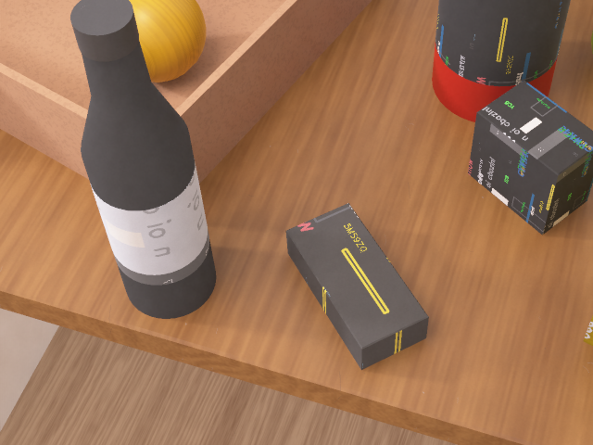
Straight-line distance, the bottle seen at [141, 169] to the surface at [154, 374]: 118 cm.
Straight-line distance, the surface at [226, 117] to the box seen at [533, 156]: 21 cm.
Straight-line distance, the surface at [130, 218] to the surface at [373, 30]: 32 cm.
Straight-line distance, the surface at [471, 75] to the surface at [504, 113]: 6 cm.
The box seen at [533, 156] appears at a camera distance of 63 cm.
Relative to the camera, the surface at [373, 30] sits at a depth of 80 cm.
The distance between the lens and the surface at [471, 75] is 70 cm.
